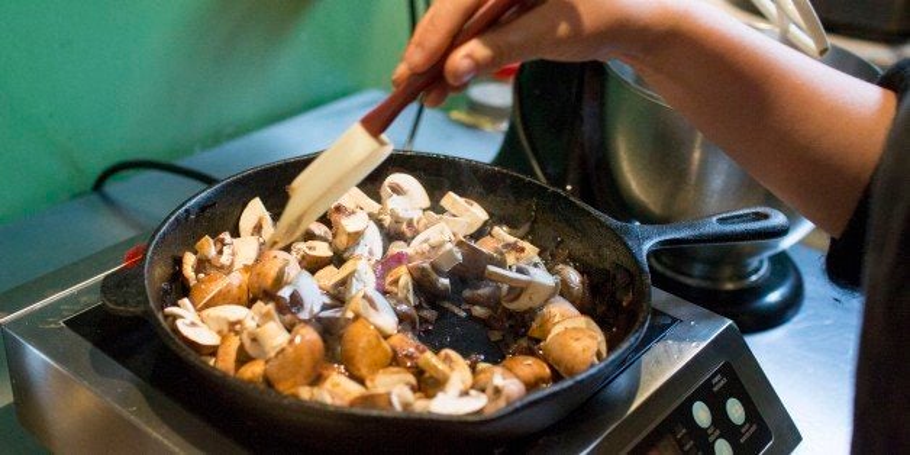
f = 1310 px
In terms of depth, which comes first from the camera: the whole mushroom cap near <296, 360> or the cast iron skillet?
whole mushroom cap

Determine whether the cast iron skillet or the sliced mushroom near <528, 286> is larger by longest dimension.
cast iron skillet

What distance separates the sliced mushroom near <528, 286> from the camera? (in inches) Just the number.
30.3

